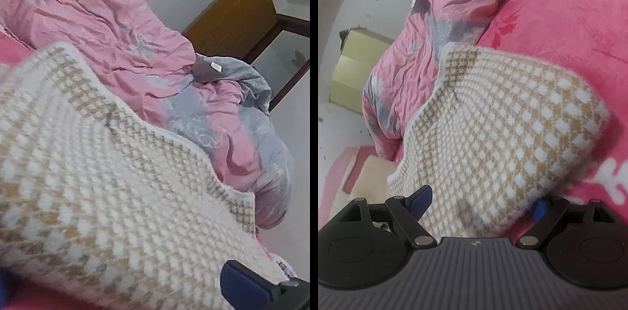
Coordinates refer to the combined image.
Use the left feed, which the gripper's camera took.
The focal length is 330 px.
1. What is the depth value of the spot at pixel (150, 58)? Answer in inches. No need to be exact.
38 in
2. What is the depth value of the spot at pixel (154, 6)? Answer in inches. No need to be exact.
99 in
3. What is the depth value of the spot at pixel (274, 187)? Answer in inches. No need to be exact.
35 in
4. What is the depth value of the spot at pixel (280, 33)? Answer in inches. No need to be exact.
117 in
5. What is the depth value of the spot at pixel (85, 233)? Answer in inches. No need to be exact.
5 in
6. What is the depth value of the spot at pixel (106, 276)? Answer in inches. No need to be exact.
5 in
